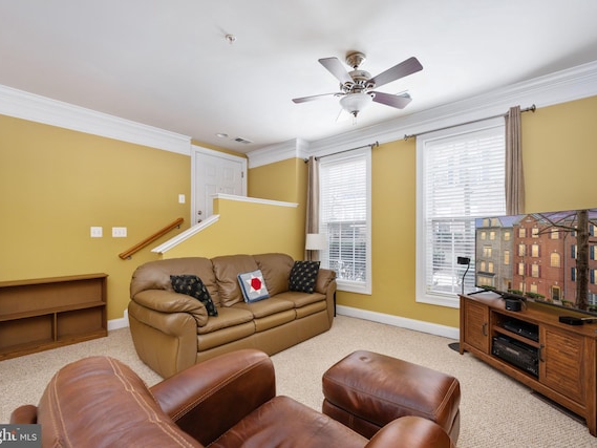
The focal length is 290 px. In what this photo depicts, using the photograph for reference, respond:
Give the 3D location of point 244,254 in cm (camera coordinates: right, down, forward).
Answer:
(-73, 42, 404)

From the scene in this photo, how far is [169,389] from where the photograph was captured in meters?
1.18

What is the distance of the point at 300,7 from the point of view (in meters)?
2.01

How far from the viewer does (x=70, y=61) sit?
2632mm

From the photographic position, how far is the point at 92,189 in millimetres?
3805

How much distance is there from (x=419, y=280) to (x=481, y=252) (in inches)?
36.1

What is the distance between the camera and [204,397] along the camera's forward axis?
119 cm

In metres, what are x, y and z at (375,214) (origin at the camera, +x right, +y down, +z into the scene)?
(1.12, -0.14, 4.20)

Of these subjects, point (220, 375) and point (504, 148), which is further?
point (504, 148)

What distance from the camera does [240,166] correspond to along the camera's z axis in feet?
18.3

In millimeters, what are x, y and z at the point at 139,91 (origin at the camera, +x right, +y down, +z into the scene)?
(-1724, -1431, 3194)

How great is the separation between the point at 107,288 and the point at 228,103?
2.83 meters

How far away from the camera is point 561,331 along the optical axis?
6.79 ft

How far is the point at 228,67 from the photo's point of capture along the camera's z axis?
273 cm

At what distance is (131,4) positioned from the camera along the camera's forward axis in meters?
1.99

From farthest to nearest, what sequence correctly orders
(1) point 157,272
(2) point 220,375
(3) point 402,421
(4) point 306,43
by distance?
(1) point 157,272, (4) point 306,43, (2) point 220,375, (3) point 402,421

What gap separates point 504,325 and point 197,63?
3662 mm

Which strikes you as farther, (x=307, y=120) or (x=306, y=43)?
(x=307, y=120)

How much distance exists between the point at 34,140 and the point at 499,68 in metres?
5.00

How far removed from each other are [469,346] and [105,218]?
15.0 ft

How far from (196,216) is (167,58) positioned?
270 centimetres

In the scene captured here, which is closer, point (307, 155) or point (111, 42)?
point (111, 42)

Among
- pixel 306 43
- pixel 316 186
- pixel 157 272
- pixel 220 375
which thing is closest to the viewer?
pixel 220 375
